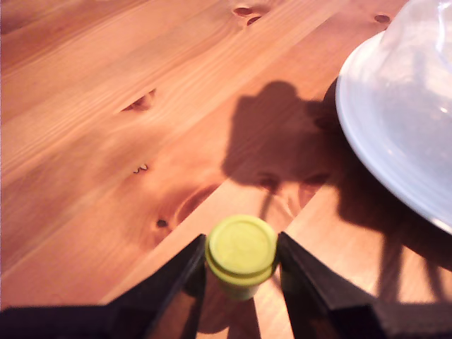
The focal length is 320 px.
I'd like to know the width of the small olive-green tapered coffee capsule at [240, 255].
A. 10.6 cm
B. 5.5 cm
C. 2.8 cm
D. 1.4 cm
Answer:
C
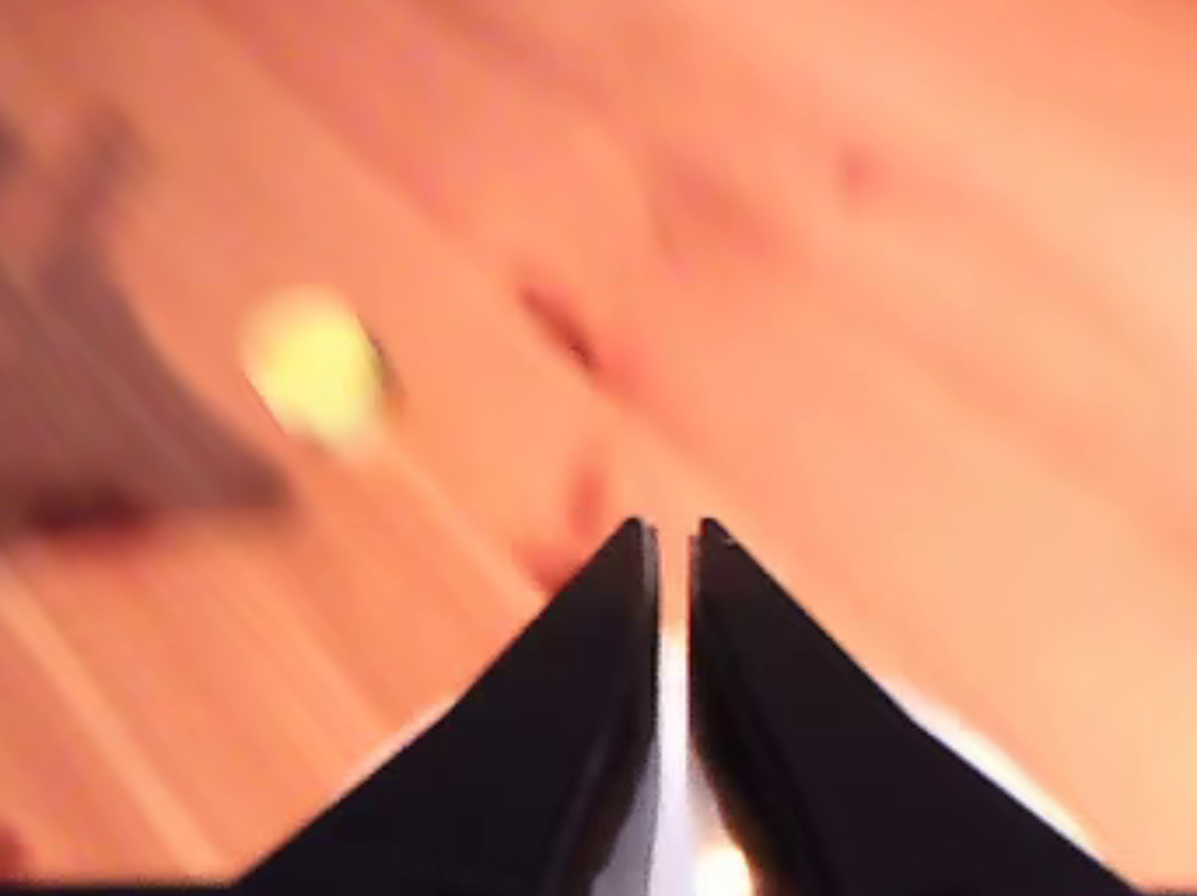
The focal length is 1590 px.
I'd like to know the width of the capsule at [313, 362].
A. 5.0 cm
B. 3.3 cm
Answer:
B
